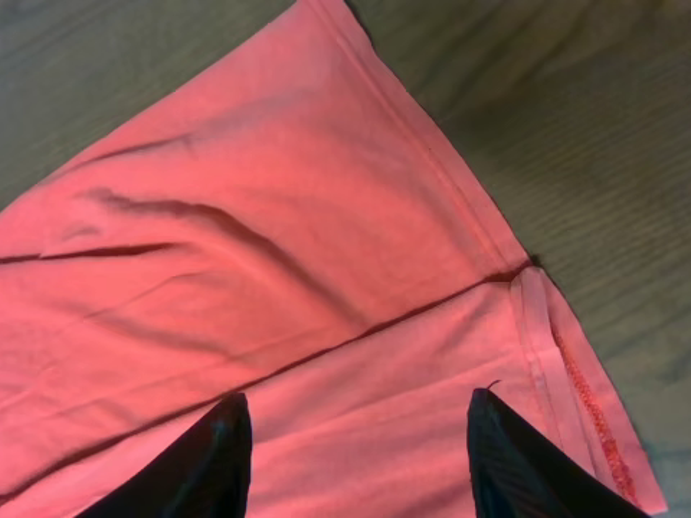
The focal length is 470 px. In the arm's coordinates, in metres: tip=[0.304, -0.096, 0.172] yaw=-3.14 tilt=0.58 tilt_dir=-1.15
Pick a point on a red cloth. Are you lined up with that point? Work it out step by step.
Red cloth: at (271, 229)
Spot straight below the gripper: (438, 348)
Offset right in the picture: about -0.107 m
Offset up in the picture: about 0.072 m
Picture right, in the arm's axes = (cos(yaw), sin(yaw)) = (cos(-3.14), sin(-3.14)) = (-1.000, -0.002)
Picture up, in the arm's axes = (-sin(yaw), cos(yaw)) = (0.002, -1.000)
Move = offset right * picture right + offset up * picture up = -0.107 * (-1.000, -0.002) + 0.072 * (0.002, -1.000) = (0.107, -0.072) m
Goal = tip + move = (0.304, -0.096) + (0.107, -0.072) = (0.411, -0.168) m
Distance to move = sqrt(0.107^2 + (-0.072)^2) = 0.129 m
Lined up (within 0.02 m)? 0.129 >= 0.02, so no
